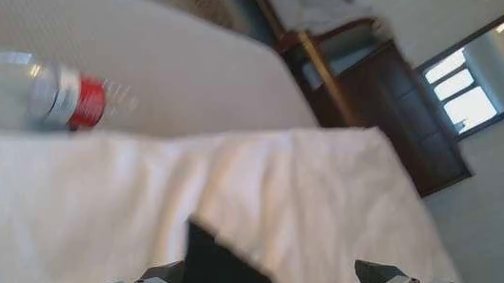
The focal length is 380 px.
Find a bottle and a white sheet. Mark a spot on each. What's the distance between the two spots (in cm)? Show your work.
Bottle: at (12, 90), depth: about 38.0 cm
White sheet: at (50, 217), depth: about 18.4 cm
Offset in the image plane: about 18.2 cm
Depth offset = 38.0 - 18.4 = 19.6 cm
Distance = sqrt(offset in the image plane^2 + depth offset^2) = sqrt(18.2^2 + 19.6^2) = 26.7 cm
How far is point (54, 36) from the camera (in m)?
0.522
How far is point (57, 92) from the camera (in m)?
0.400
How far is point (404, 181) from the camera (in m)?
1.338
